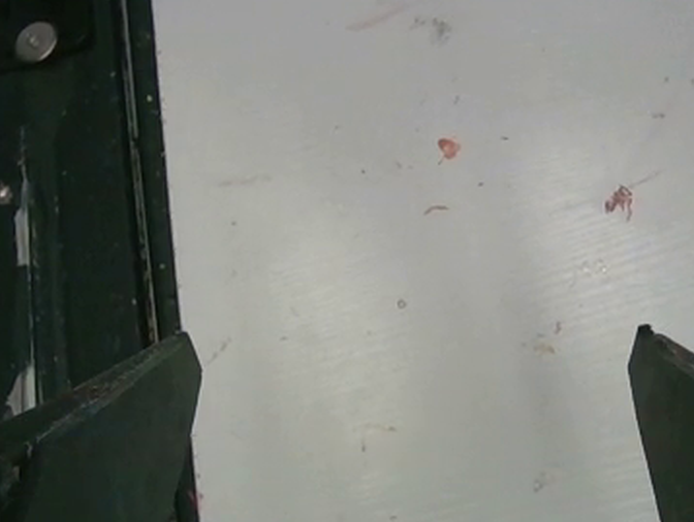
<question>Where along the depth axis is the spot at [43, 474], counting from the camera? Round it.</question>
<answer>I'd say 10 centimeters.</answer>
<question>What's the depth of the spot at [214, 216] in this frame? Round it.</question>
<answer>I'd estimate 43 centimeters.</answer>
<question>Between the spot at [448, 99] and the spot at [66, 88], which is at greater depth?</question>
<answer>Probably the spot at [66, 88].</answer>
<question>Compute the depth of the spot at [272, 365] in camera coordinates. Round it.</question>
<answer>Looks like 39 centimeters.</answer>
<question>Length of the straight line joining the spot at [510, 193] and the spot at [568, 206]? Round it.</question>
<answer>About 3 centimeters, straight-line.</answer>
<question>How far is the spot at [568, 206] from me, looking through this camera? Round it.</question>
<answer>Roughly 36 centimeters.</answer>
